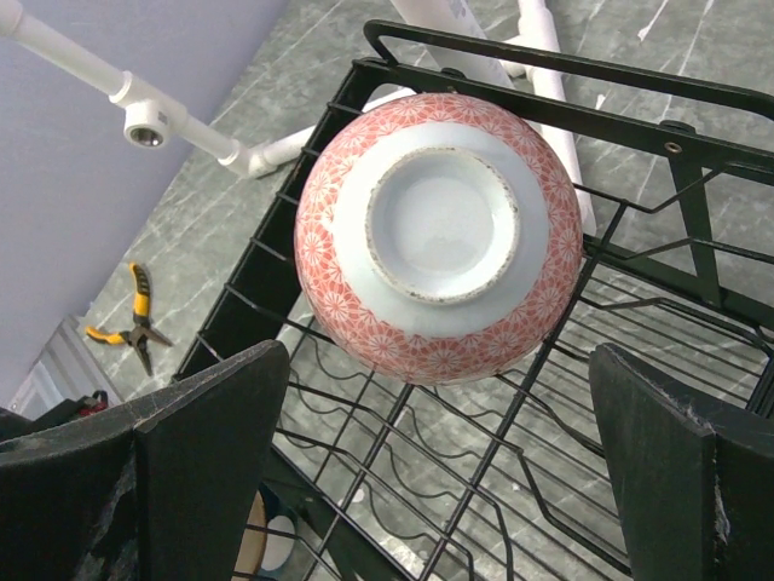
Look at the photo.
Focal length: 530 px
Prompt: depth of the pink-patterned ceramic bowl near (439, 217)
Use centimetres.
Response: 16.0 centimetres

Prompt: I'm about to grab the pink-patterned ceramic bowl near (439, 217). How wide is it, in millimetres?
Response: 99 millimetres

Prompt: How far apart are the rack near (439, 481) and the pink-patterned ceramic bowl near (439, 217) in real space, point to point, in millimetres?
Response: 322 millimetres

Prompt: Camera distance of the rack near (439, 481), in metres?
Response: 0.428 metres

